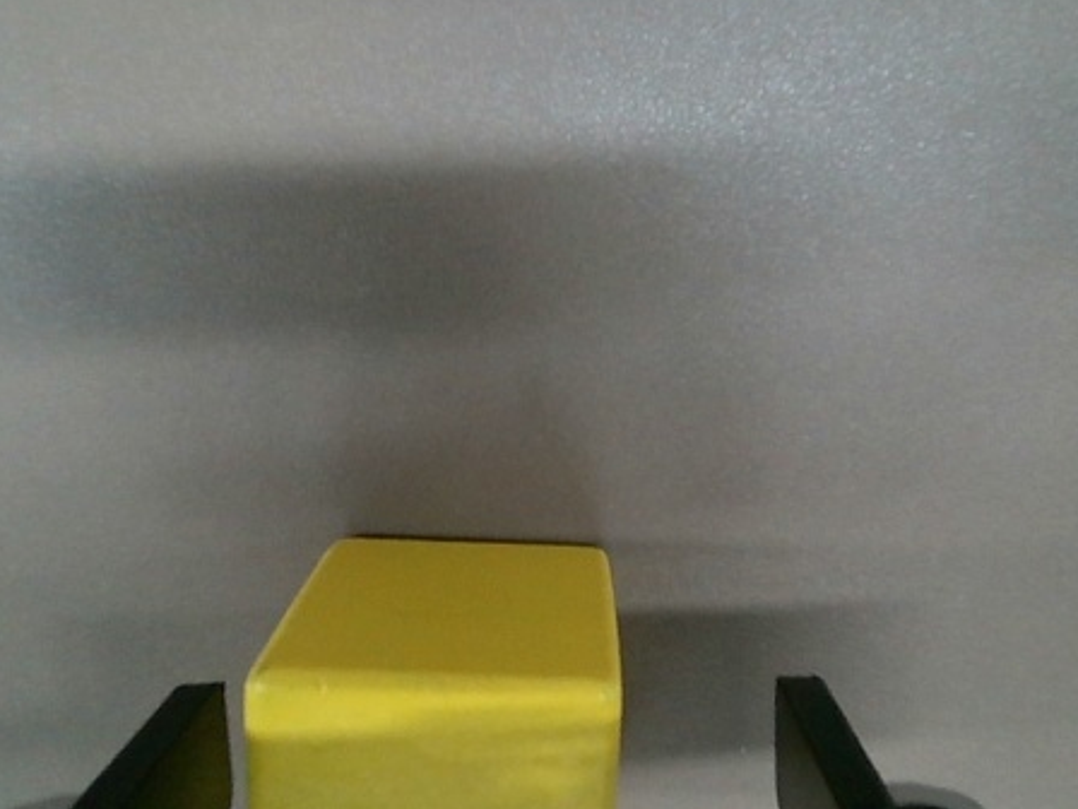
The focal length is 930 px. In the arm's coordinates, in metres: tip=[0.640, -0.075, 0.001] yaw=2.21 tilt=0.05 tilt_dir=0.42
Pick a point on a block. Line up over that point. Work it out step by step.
Block: at (434, 740)
Spot straight below the gripper: (502, 696)
Gap right in the image ≈ -0.006 m
Gap up in the image ≈ 0.017 m, after correcting for the viewing angle (in raw pixels, the point is below the landing spot)
Image right, in the arm's axes = (cos(yaw), sin(yaw)) = (cos(2.21), sin(2.21)) = (-0.597, 0.803)
Image up, in the arm's axes = (-sin(yaw), cos(yaw)) = (-0.803, -0.597)
Move = gap right × image right + gap up × image up = -0.006 × (-0.597, 0.803) + 0.017 × (-0.803, -0.597) = (-0.010, -0.015) m
Goal = tip + move = (0.640, -0.075) + (-0.010, -0.015) = (0.630, -0.090) m
Length of the move = √((-0.010)² + (-0.015)²) = 0.018 m
Lined up before moving (within 0.02 m)? 0.018 < 0.02, so yes
